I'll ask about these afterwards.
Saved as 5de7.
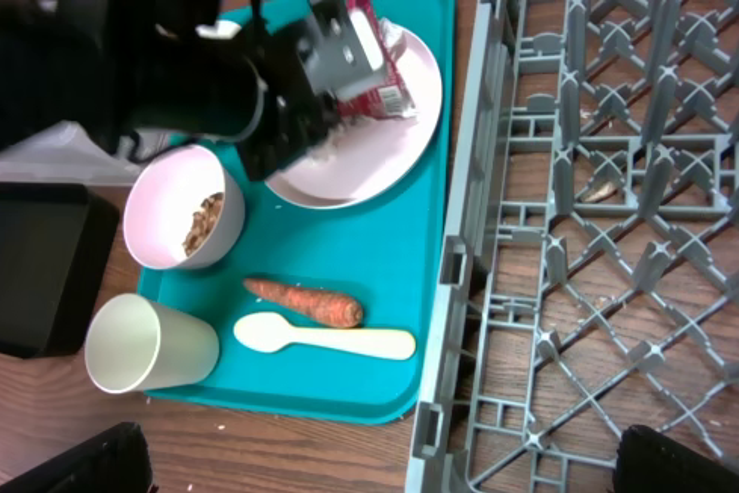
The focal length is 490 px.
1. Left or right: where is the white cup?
left
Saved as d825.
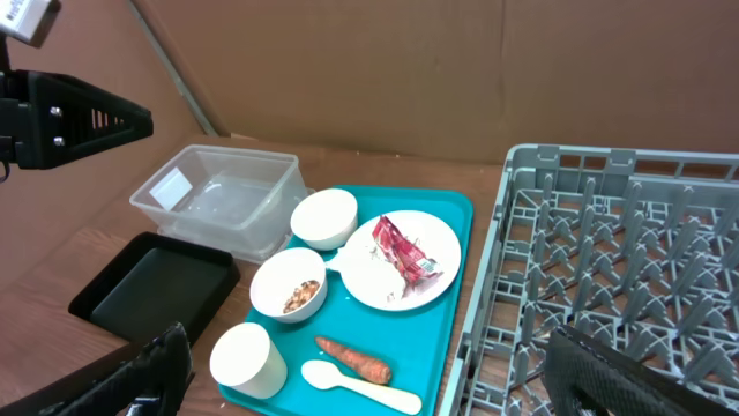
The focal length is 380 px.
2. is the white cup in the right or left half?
left
